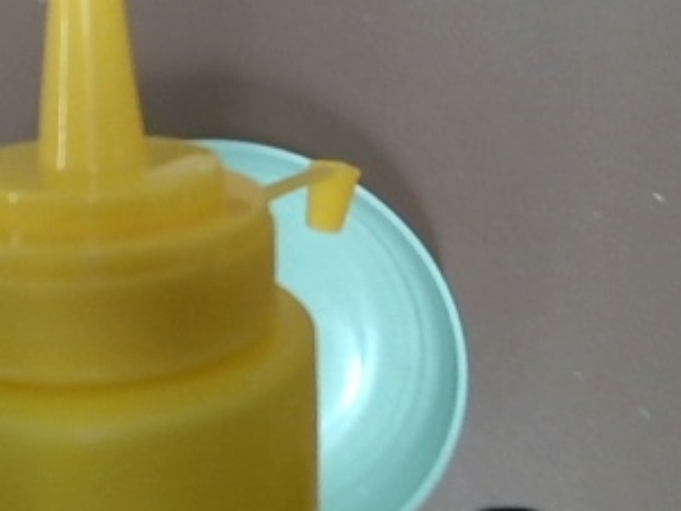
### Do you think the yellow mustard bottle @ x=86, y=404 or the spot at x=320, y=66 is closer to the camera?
the yellow mustard bottle @ x=86, y=404

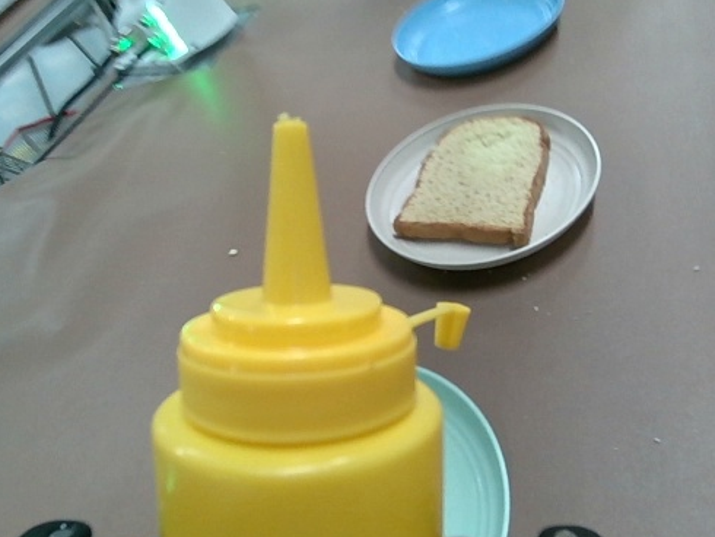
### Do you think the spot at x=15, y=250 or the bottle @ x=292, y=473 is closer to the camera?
the bottle @ x=292, y=473

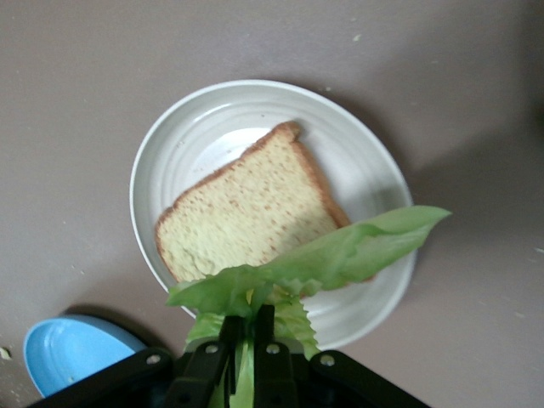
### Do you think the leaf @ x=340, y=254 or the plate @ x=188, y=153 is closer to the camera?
the leaf

